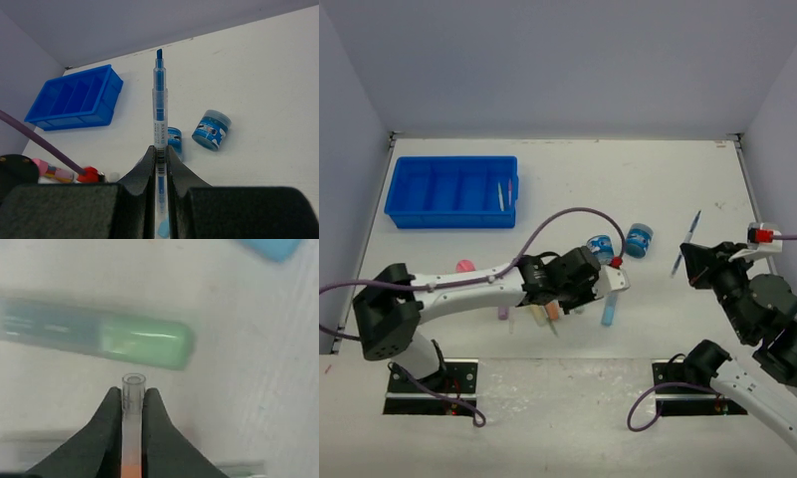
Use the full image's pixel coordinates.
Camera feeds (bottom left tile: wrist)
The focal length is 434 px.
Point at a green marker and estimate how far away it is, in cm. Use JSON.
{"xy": [83, 329], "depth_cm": 22.1}
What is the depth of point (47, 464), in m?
0.09
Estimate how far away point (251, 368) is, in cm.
22.9
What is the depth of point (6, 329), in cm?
23.0
